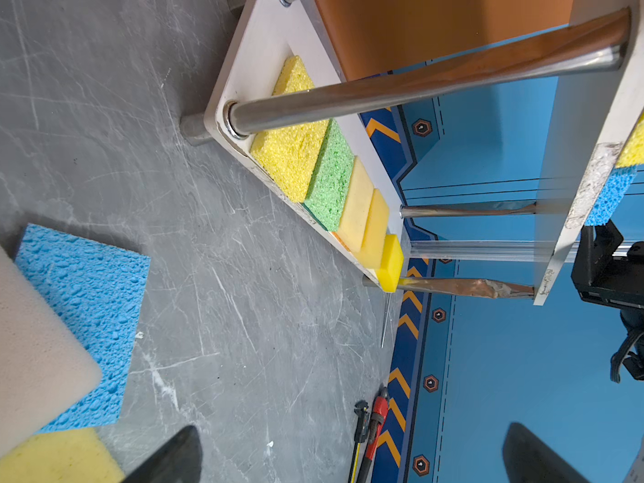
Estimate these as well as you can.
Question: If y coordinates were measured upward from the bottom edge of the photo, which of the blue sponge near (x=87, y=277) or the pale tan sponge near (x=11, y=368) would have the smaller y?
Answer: the pale tan sponge

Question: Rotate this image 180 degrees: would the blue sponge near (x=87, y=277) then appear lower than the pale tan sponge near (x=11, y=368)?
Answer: yes

